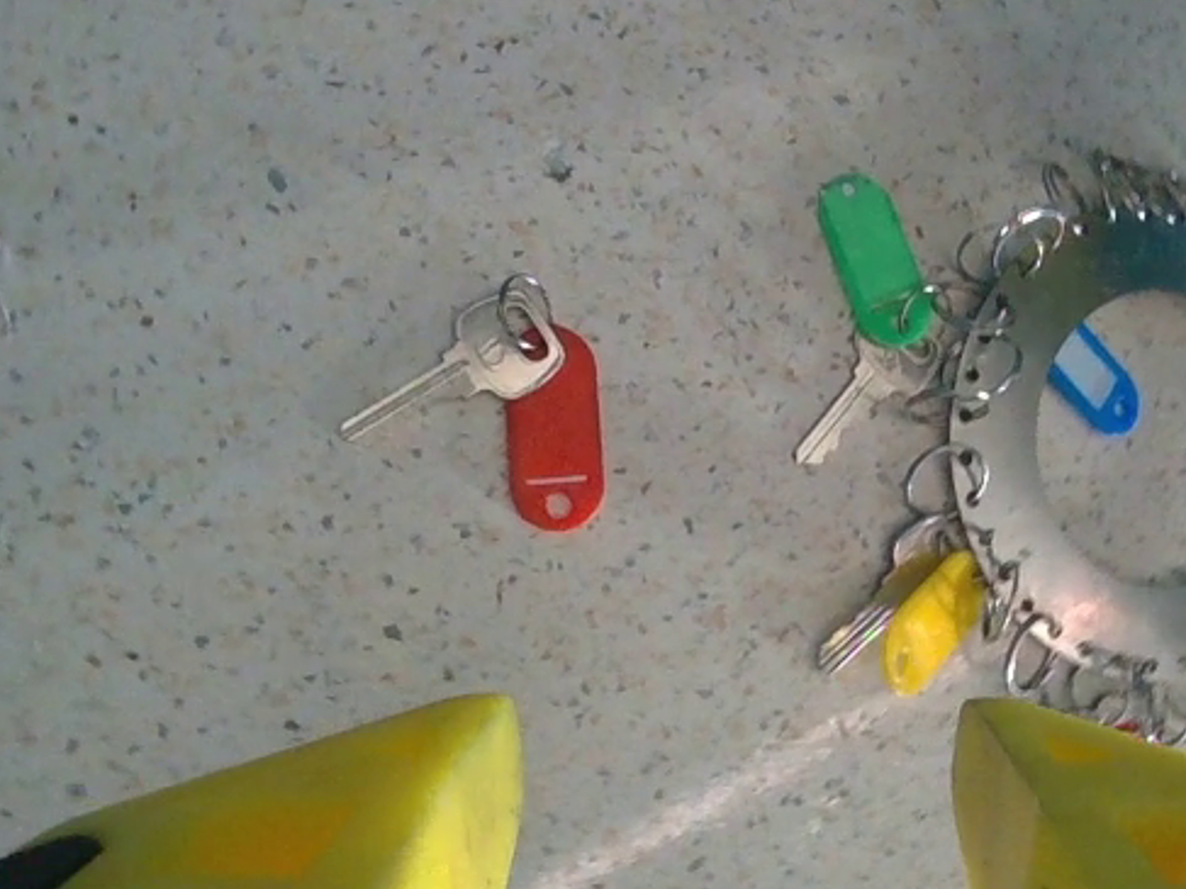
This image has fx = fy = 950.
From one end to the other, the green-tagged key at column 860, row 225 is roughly 4.9 cm.
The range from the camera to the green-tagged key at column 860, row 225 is 25.5 cm.
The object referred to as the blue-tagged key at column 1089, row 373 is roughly 3.1 cm long.
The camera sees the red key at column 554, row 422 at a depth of 22.5 cm.
